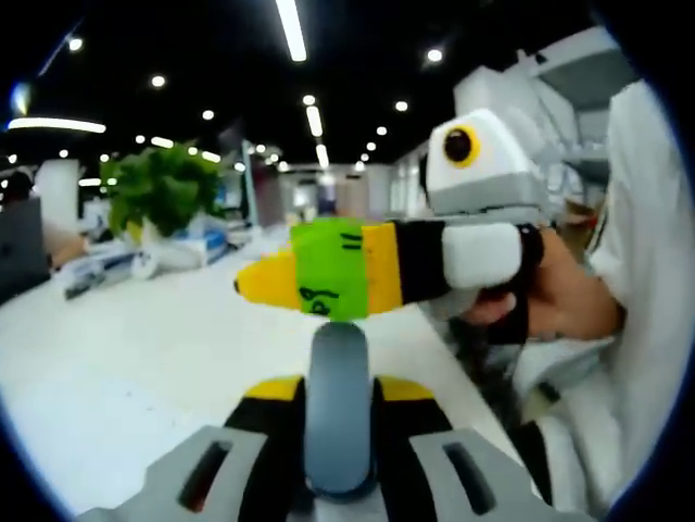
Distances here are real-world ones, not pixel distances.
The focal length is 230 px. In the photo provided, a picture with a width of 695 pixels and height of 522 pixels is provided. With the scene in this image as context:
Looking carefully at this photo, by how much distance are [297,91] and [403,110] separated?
6.118ft

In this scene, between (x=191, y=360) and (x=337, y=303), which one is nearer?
(x=337, y=303)

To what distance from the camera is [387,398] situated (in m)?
0.086

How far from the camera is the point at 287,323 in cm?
20.3

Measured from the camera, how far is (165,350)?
137 mm

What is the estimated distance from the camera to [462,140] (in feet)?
0.363

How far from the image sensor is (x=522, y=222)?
0.086m

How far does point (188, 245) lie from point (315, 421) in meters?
0.419

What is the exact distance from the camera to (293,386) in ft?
0.308

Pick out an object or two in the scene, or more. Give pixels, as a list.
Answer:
- white table (130, 359)

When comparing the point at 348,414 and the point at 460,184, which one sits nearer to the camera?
the point at 348,414

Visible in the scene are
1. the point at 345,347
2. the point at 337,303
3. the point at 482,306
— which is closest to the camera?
the point at 337,303

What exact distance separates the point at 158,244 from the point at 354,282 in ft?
1.476

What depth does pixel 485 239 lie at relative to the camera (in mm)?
64

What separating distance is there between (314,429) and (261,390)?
0.035 metres

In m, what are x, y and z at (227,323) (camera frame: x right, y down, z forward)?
(-0.111, 0.051, 0.194)

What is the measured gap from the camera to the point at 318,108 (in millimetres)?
3496

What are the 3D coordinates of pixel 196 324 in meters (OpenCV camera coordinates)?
(-0.143, 0.053, 0.185)
